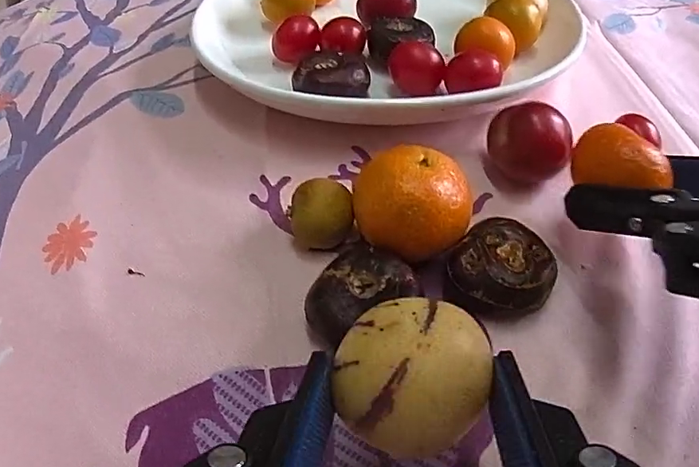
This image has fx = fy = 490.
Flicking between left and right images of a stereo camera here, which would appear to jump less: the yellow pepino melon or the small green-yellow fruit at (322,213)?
The small green-yellow fruit
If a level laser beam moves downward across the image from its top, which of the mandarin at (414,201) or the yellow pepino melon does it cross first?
The mandarin
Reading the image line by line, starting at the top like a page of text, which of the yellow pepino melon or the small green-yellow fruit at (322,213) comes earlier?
The small green-yellow fruit
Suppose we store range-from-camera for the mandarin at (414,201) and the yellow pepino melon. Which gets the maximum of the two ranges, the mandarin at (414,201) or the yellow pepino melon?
The mandarin
